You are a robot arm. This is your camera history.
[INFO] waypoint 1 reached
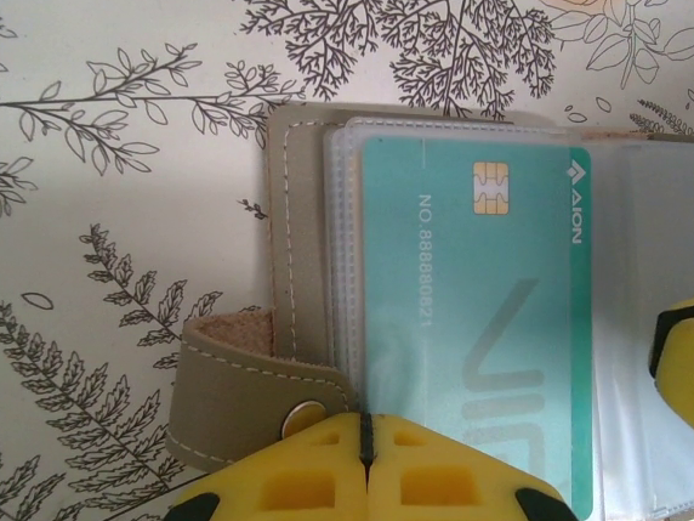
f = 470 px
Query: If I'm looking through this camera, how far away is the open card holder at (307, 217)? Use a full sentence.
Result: The camera sees the open card holder at (307, 217) at a depth of 9.7 cm.
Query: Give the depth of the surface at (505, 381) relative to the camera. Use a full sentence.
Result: Along the camera's viewing axis, the surface at (505, 381) is 9.9 cm out.
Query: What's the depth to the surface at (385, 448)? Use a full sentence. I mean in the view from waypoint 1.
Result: The image puts the surface at (385, 448) at a depth of 7.5 cm.
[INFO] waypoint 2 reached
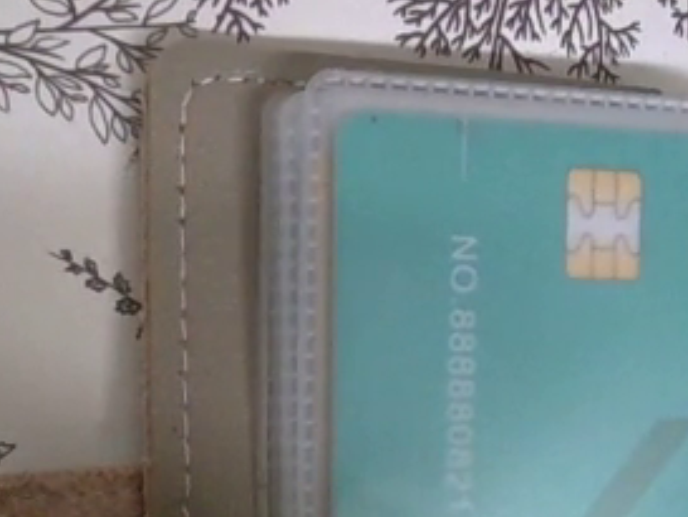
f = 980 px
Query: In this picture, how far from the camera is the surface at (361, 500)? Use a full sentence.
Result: The distance between the lens and the surface at (361, 500) is 9.2 cm.
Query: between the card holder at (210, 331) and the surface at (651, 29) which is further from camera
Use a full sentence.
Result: Of the card holder at (210, 331) and the surface at (651, 29), the more remote from the camera is the surface at (651, 29).
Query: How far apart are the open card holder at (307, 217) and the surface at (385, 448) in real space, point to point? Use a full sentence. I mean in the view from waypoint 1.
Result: A string stretched from the open card holder at (307, 217) to the surface at (385, 448) would measure 4.7 cm.
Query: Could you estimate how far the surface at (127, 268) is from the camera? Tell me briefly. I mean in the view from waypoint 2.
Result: The surface at (127, 268) sits 9.6 cm from the camera.
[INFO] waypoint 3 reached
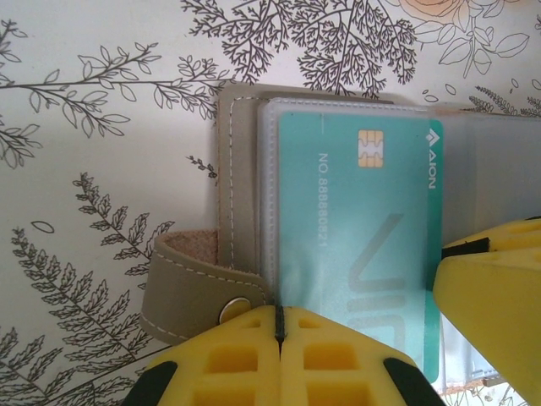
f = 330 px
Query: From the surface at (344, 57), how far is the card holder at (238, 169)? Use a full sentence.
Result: The card holder at (238, 169) lies at a distance from the surface at (344, 57) of about 5.3 cm.
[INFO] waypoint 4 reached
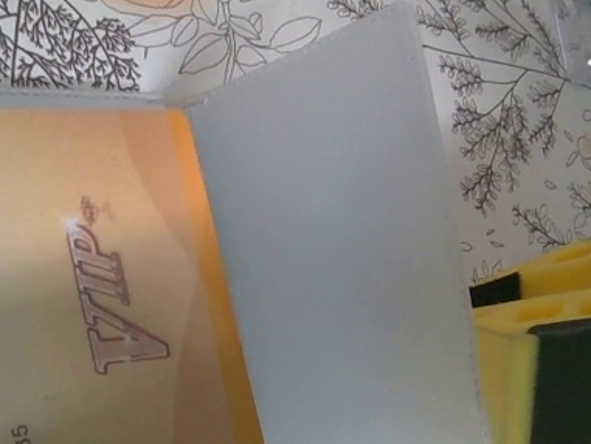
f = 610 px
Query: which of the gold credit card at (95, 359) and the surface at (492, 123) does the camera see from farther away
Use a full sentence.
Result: Of the gold credit card at (95, 359) and the surface at (492, 123), the more distant from the viewpoint is the surface at (492, 123).
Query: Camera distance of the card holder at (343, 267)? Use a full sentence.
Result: From where the picture was taken, the card holder at (343, 267) is about 11.6 cm away.
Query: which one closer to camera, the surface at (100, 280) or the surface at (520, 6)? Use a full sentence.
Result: The nearer to the camera, of the surface at (100, 280) and the surface at (520, 6), is the surface at (100, 280).
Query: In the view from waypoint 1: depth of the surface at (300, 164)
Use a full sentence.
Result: Measured from the camera, the surface at (300, 164) is 9.8 cm away.
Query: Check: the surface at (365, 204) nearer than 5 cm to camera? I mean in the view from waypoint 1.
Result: no
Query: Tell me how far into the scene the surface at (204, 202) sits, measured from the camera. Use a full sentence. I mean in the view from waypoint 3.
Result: Looking through the camera, the surface at (204, 202) is about 9.4 cm away.
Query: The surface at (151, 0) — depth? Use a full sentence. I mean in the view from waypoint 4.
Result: The distance between the lens and the surface at (151, 0) is 15.3 cm.
